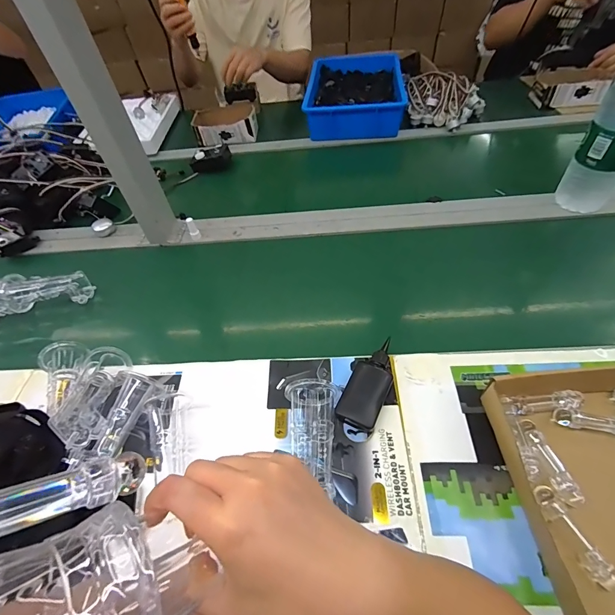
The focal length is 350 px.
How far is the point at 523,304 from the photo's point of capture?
33.06 inches

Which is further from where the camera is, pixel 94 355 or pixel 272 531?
pixel 94 355

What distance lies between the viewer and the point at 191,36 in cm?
97.0

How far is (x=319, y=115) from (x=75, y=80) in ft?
1.924

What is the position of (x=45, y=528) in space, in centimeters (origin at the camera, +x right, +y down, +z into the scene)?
(-12.1, 10.2, 16.1)

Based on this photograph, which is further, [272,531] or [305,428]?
[305,428]

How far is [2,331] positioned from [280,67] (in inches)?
40.01

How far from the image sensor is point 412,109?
0.996m

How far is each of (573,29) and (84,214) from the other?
5.413 ft

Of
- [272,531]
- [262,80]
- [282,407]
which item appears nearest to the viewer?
[272,531]

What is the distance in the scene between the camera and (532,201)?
0.746 m

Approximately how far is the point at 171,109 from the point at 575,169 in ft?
3.766

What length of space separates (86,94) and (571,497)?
2.744 feet

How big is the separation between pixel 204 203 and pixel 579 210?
35.90 inches

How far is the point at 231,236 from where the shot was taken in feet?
2.463

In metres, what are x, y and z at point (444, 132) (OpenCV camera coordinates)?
(0.379, -0.486, 0.967)

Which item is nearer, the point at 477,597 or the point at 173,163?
the point at 477,597

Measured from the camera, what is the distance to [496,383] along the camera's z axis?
0.440m

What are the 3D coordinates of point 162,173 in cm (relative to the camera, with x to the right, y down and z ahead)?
(-39.9, -37.1, 96.3)

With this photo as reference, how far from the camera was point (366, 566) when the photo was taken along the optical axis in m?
0.198

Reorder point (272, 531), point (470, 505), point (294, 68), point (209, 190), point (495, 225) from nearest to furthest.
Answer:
point (272, 531)
point (470, 505)
point (495, 225)
point (209, 190)
point (294, 68)

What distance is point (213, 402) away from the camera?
50.9 cm

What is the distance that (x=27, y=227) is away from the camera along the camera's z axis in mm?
813
